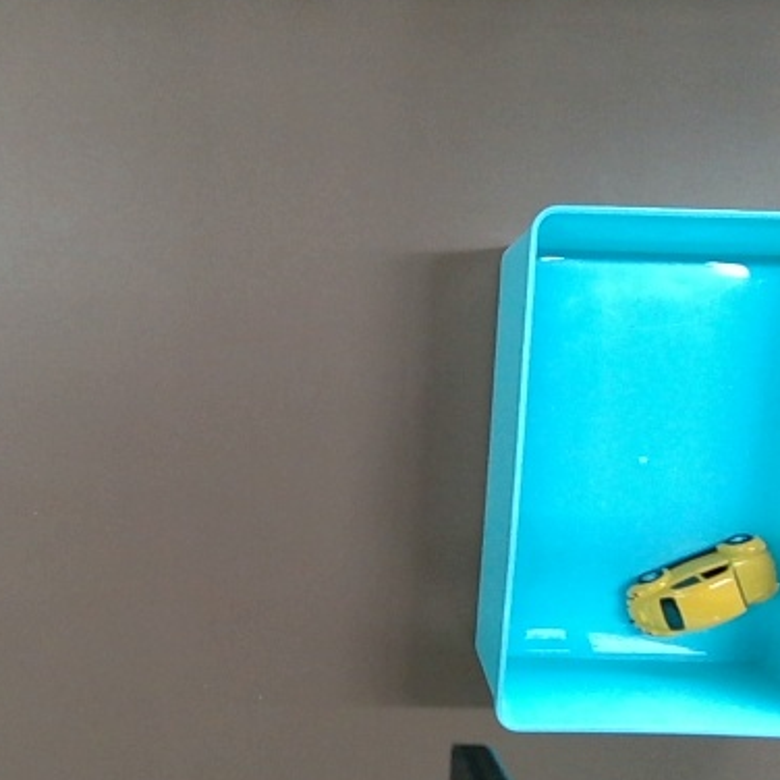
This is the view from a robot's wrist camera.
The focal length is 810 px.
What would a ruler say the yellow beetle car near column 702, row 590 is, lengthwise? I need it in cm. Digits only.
10
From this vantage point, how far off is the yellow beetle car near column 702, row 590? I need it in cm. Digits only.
55
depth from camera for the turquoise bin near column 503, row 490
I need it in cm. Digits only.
51
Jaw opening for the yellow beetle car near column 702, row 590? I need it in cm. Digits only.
5
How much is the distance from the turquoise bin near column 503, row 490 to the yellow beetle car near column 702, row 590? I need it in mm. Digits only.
173
